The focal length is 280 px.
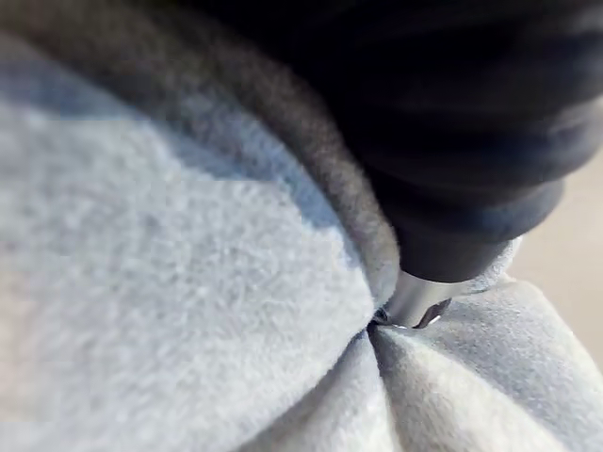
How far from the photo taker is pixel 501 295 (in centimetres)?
9.9

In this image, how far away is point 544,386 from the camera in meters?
0.074

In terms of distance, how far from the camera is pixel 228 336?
62 millimetres

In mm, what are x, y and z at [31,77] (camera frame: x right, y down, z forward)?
(-43, -24, 43)

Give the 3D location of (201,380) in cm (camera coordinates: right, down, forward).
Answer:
(-2.2, 3.0, 5.9)

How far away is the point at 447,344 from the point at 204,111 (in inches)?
3.52

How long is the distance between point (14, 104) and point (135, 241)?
0.027 meters

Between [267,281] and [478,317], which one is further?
[478,317]

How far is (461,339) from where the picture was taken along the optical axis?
0.291ft

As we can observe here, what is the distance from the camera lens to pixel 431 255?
6.7cm

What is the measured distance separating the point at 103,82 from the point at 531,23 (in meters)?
0.068

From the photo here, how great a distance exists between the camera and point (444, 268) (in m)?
0.068

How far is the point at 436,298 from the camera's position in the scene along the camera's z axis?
0.076m

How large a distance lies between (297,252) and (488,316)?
0.073 metres

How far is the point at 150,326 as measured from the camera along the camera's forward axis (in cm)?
5.4

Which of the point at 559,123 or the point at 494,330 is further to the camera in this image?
the point at 494,330

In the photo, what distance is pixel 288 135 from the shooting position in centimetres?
6.1

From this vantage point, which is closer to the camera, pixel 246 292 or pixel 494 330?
pixel 246 292

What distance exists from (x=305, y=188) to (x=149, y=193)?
0.101ft

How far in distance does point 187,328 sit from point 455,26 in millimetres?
76

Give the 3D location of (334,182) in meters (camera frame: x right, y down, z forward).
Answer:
(0.006, -0.012, 0.067)
